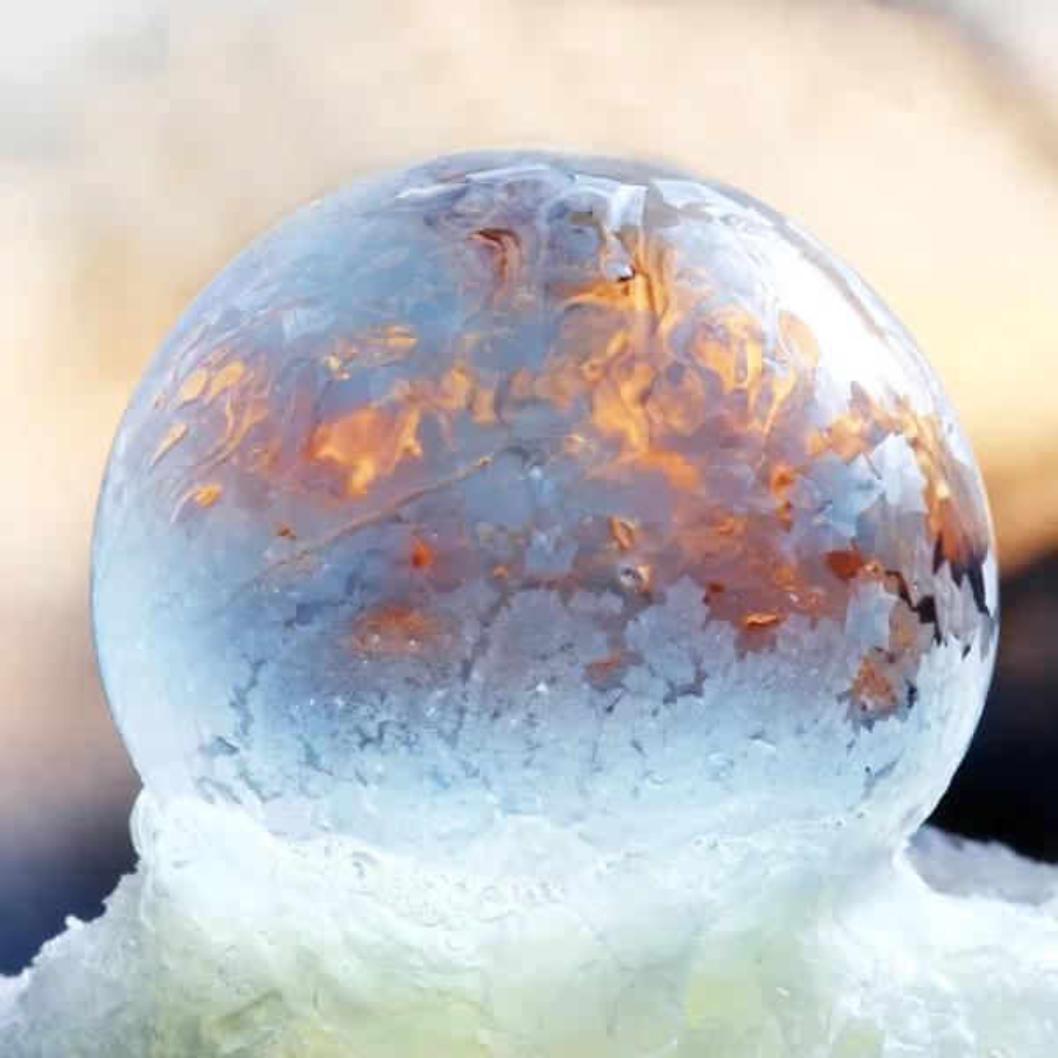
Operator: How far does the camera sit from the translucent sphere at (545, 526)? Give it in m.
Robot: Maybe 0.14 m.
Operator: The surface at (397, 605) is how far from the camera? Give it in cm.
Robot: The surface at (397, 605) sits about 14 cm away.
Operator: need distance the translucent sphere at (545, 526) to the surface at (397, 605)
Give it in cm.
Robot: Straight line: 1 cm.
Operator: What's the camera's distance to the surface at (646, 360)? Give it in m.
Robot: Around 0.15 m.
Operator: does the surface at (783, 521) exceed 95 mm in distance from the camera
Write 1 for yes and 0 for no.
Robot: 1
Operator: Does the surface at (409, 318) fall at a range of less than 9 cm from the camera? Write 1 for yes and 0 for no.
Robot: 0
